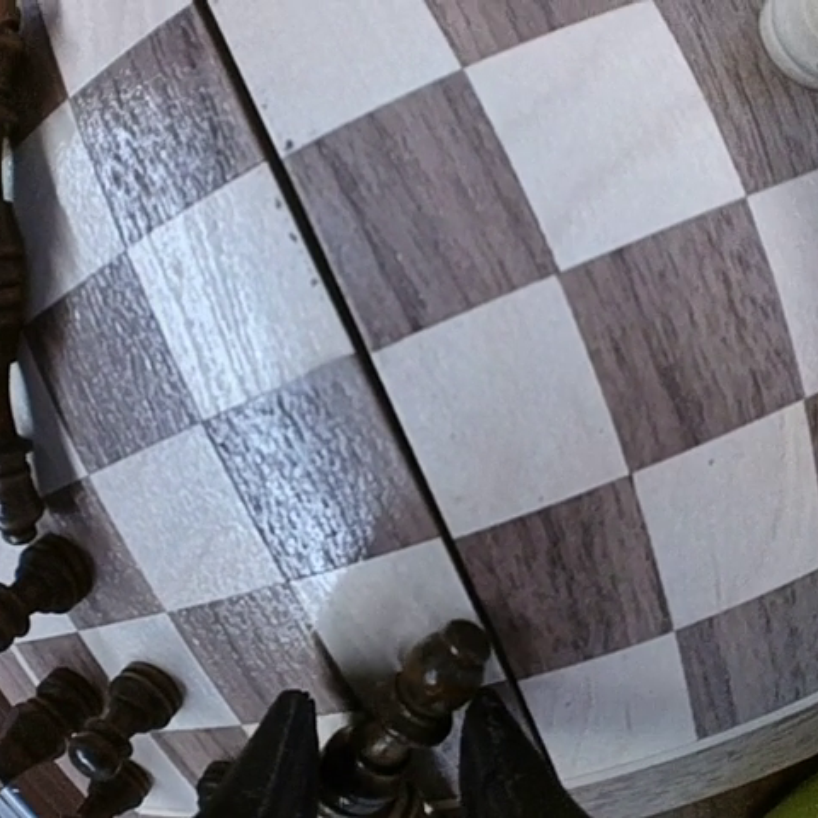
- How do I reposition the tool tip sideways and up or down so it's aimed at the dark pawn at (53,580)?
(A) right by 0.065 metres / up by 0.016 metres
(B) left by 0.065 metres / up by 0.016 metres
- (B) left by 0.065 metres / up by 0.016 metres
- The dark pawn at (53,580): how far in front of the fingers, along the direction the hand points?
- 0.013 metres
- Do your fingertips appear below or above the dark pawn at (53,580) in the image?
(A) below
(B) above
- (A) below
